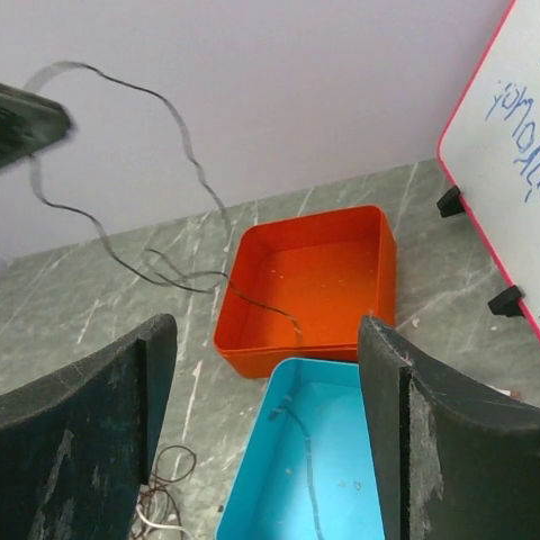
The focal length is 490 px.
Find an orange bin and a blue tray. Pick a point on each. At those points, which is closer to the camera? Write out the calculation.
Orange bin: at (313, 264), depth ≈ 61.7 cm
Blue tray: at (304, 495), depth ≈ 44.4 cm
Depths: 44.4 < 61.7
Answer: blue tray
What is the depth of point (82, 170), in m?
0.761
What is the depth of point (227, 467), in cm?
49.4
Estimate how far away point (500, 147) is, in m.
0.493
